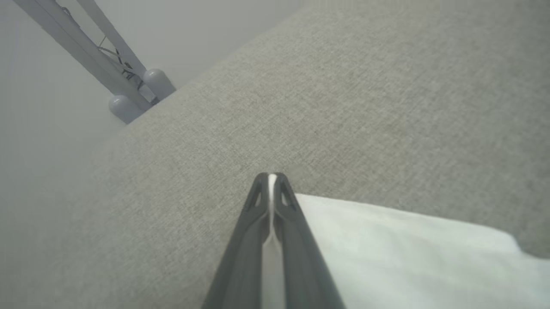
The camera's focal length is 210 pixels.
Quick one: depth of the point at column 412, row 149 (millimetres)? 103 mm
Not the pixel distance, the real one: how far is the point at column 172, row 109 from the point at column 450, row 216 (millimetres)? 167 mm
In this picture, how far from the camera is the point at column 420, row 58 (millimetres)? 133 mm
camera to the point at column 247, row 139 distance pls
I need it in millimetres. 120 mm
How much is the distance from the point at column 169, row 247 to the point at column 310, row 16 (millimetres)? 200 mm
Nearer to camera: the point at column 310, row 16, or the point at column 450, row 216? the point at column 450, row 216
